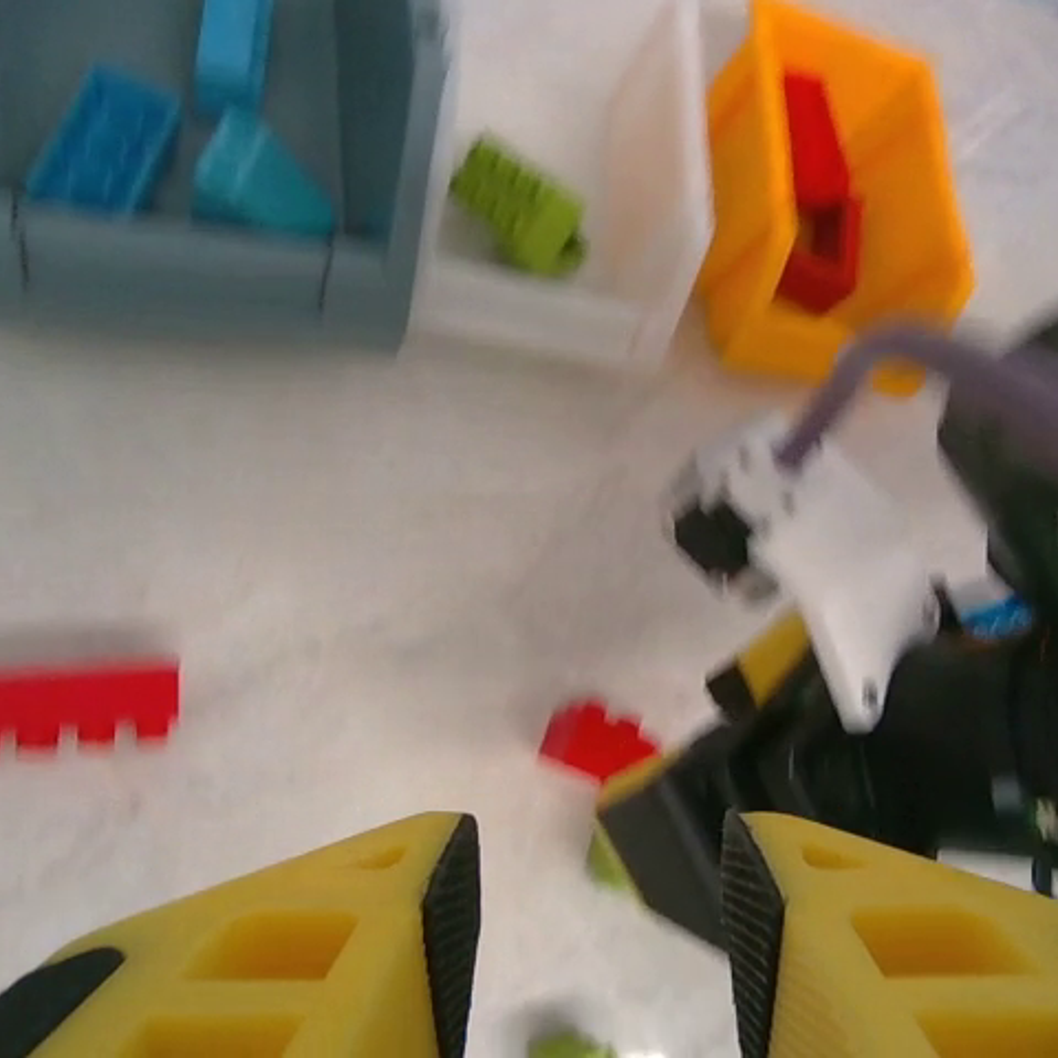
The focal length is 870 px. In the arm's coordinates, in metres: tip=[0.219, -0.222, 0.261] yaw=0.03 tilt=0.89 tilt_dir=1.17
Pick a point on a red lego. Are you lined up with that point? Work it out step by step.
Red lego: pixel (31, 704)
Where the gripper would land, going straight down: (273, 838)
Gap right in the image ≈ -0.077 m
Gap up in the image ≈ 0.038 m
Image right, in the arm's axes = (cos(yaw), sin(yaw)) = (cos(0.03), sin(0.03)) = (1.000, 0.030)
Image up, in the arm's axes = (-sin(yaw), cos(yaw)) = (-0.030, 1.000)
Move = gap right * image right + gap up * image up = -0.077 * (1.000, 0.030) + 0.038 * (-0.030, 1.000) = (-0.078, 0.036) m
New position = tip + move = (0.219, -0.222) + (-0.078, 0.036) = (0.141, -0.186) m
Distance to move = sqrt((-0.078)^2 + 0.036^2) = 0.086 m
Lined up (within 0.02 m)? 0.086 >= 0.02, so no
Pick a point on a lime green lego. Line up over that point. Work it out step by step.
Lime green lego: pixel (532, 214)
Where the gripper would land, going straight down: (273, 838)
Gap right in the image ≈ 0.065 m
Gap up in the image ≈ 0.239 m
Image right, in the arm's axes = (cos(yaw), sin(yaw)) = (cos(0.03), sin(0.03)) = (1.000, 0.030)
Image up, in the arm's axes = (-sin(yaw), cos(yaw)) = (-0.030, 1.000)
Move = gap right * image right + gap up * image up = 0.065 * (1.000, 0.030) + 0.239 * (-0.030, 1.000) = (0.058, 0.241) m
New position = tip + move = (0.219, -0.222) + (0.058, 0.241) = (0.277, 0.019) m
Distance to move = sqrt(0.058^2 + 0.241^2) = 0.248 m
Lined up to begin with (within 0.02 m)? 0.248 >= 0.02, so no
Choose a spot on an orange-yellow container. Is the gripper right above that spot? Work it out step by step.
Orange-yellow container: pixel (913, 263)
Where the gripper would land, going straight down: (273, 838)
Gap right in the image ≈ 0.281 m
Gap up in the image ≈ 0.284 m
Image right, in the arm's axes = (cos(yaw), sin(yaw)) = (cos(0.03), sin(0.03)) = (1.000, 0.030)
Image up, in the arm's axes = (-sin(yaw), cos(yaw)) = (-0.030, 1.000)
Move = gap right * image right + gap up * image up = 0.281 * (1.000, 0.030) + 0.284 * (-0.030, 1.000) = (0.272, 0.292) m
New position = tip + move = (0.219, -0.222) + (0.272, 0.292) = (0.491, 0.070) m
Distance to move = sqrt(0.272^2 + 0.292^2) = 0.399 m
Lined up (within 0.02 m)? 0.399 >= 0.02, so no
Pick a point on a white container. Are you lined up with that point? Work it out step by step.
White container: pixel (596, 100)
Where the gripper would land, going straight down: (273, 838)
Gap right in the image ≈ 0.119 m
Gap up in the image ≈ 0.365 m
Image right, in the arm's axes = (cos(yaw), sin(yaw)) = (cos(0.03), sin(0.03)) = (1.000, 0.030)
Image up, in the arm's axes = (-sin(yaw), cos(yaw)) = (-0.030, 1.000)
Move = gap right * image right + gap up * image up = 0.119 * (1.000, 0.030) + 0.365 * (-0.030, 1.000) = (0.108, 0.369) m
New position = tip + move = (0.219, -0.222) + (0.108, 0.369) = (0.327, 0.147) m
Distance to move = sqrt(0.108^2 + 0.369^2) = 0.384 m
Lined up (within 0.02 m)? 0.384 >= 0.02, so no
